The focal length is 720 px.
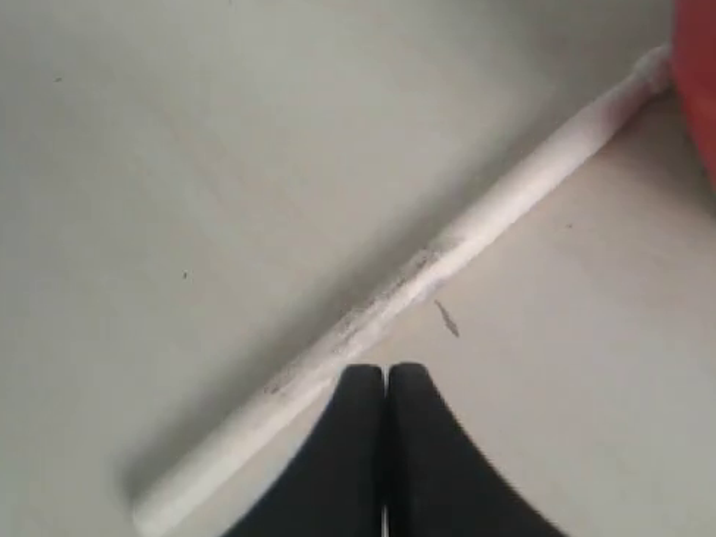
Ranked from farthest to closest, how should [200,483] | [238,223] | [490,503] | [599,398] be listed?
[238,223], [200,483], [599,398], [490,503]

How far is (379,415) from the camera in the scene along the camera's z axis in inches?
3.89

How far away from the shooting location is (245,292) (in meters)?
0.241

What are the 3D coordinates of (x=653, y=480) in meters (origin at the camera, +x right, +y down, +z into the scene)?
(0.077, 0.055, 0.192)

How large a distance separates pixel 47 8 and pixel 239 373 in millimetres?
187

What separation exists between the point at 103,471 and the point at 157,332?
0.045 m

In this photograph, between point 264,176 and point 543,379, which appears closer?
point 543,379

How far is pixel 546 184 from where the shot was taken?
0.223 meters

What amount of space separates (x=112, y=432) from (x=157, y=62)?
139 millimetres

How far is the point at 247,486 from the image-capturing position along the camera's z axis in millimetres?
221

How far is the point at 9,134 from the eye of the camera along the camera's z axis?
0.289 m

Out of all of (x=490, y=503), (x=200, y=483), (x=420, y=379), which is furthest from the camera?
(x=200, y=483)

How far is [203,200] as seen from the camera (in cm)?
25.6

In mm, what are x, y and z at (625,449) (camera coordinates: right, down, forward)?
(71, 48, 196)

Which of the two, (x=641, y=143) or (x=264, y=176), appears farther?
(x=264, y=176)

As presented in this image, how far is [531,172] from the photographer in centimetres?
22.5

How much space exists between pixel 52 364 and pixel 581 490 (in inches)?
6.83

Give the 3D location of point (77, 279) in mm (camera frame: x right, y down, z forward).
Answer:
(-99, 4, 260)

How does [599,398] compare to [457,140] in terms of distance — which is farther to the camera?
[457,140]

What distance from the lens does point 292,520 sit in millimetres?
75

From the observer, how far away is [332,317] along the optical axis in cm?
23.0

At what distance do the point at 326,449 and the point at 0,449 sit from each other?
0.643ft

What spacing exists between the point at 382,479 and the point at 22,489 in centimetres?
18.2
